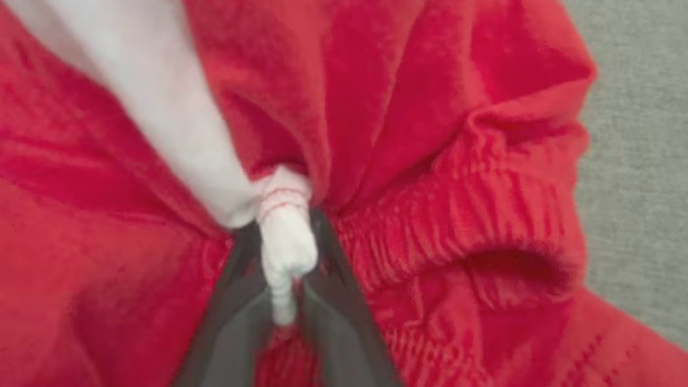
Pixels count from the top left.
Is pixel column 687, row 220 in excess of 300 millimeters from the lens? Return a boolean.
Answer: False
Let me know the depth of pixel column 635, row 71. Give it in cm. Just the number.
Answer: 15.5
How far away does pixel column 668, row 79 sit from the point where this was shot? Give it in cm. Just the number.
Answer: 15.4
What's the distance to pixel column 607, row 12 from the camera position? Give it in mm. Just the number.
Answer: 170
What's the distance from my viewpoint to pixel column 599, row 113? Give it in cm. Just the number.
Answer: 14.4
